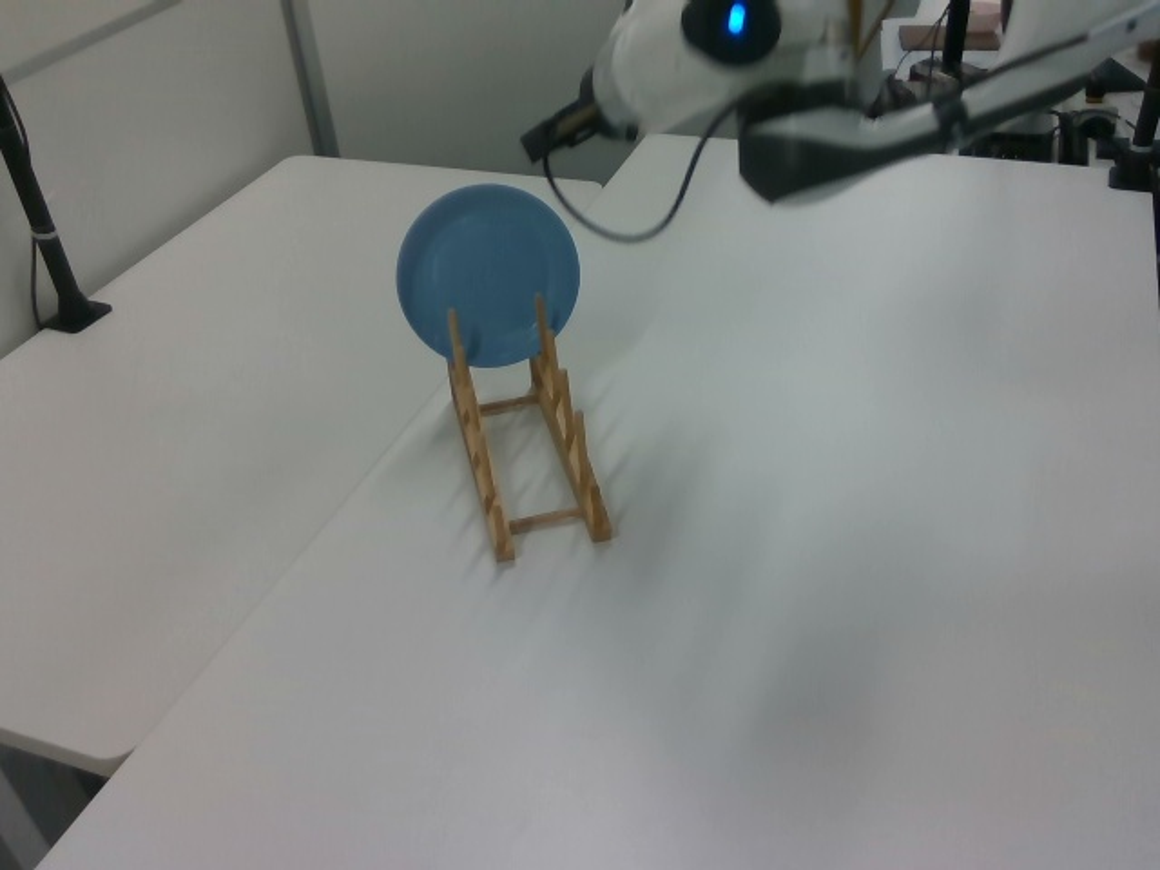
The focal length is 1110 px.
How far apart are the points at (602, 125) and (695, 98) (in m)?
0.160
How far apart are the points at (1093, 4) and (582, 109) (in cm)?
41.2
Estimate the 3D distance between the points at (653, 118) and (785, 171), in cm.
11.9
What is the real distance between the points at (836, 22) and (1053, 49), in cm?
15.7
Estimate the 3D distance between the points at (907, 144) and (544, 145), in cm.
33.0
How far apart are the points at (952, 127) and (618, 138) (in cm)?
29.2
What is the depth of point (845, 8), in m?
0.852
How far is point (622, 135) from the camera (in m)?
0.970
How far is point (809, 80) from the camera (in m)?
0.836
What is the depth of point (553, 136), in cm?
99.1
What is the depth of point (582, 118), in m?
0.987
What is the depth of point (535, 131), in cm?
100.6
